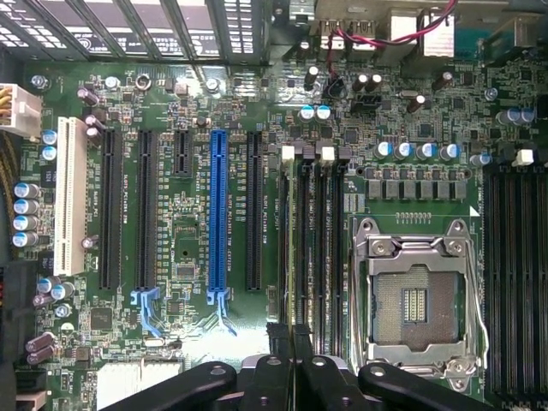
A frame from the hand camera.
1. the depth at the empty processor socket at x=417, y=300, in mm? Reply in plain English.
The camera sees the empty processor socket at x=417, y=300 at a depth of 198 millimetres.
2. What distance is the spot at pixel x=462, y=371 from the camera at, in mm? Reply in plain English.
The spot at pixel x=462, y=371 is at a depth of 196 millimetres.
3. how far away is the spot at pixel x=192, y=355 from the camera in this shot
(in mm) Reply in plain English.
The distance from the camera to the spot at pixel x=192, y=355 comes out to 193 millimetres.
4. How far is the spot at pixel x=544, y=282 from where the picture was taken, in mm? Reply in plain English.
From where the picture was taken, the spot at pixel x=544, y=282 is about 202 millimetres away.
5. Let me know the depth of the spot at pixel x=125, y=89. (in mm) Reply in plain English.
The distance between the lens and the spot at pixel x=125, y=89 is 197 millimetres.
6. Estimate, in the real 3D scene, the distance from the empty processor socket at x=417, y=300 to the spot at pixel x=24, y=117. (in mm) Reply in plain English.
The 3D distance between the empty processor socket at x=417, y=300 and the spot at pixel x=24, y=117 comes to 243 millimetres.
7. What distance is there between the spot at pixel x=35, y=198 and the spot at pixel x=462, y=371, in mm? Reply in plain English.
The spot at pixel x=35, y=198 and the spot at pixel x=462, y=371 sit about 268 millimetres from each other.
8. So how far away from us is the spot at pixel x=24, y=117 in this picture, in mm? Reply in plain English.
Seen from the camera, the spot at pixel x=24, y=117 lies at a depth of 179 millimetres.
